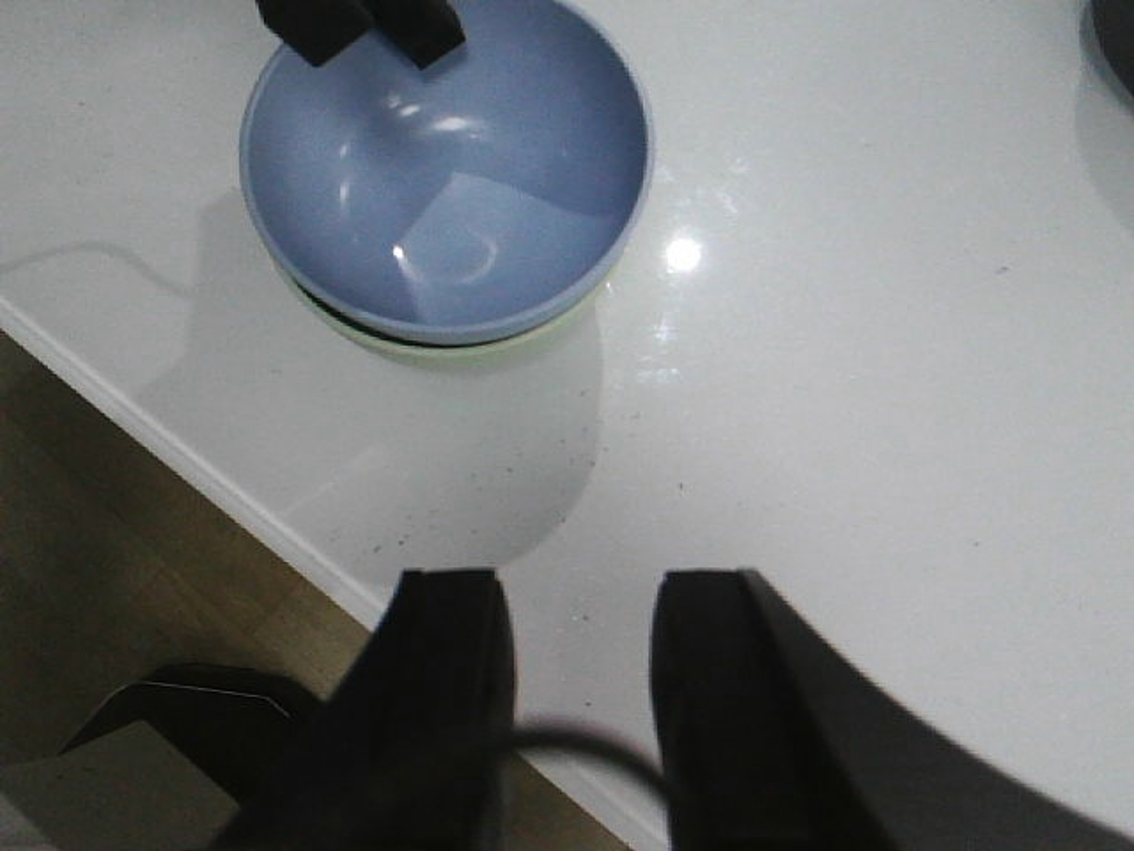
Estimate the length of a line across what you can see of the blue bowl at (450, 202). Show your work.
Actual span ≈ 13.6 cm
Opposite edges: (259, 229), (648, 124)
Span in pixels = sqrt((648 - 259)^2 + (229 - 124)^2) = 403 px
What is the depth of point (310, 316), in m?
0.361
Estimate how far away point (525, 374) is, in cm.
35.1
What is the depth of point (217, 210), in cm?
38.1
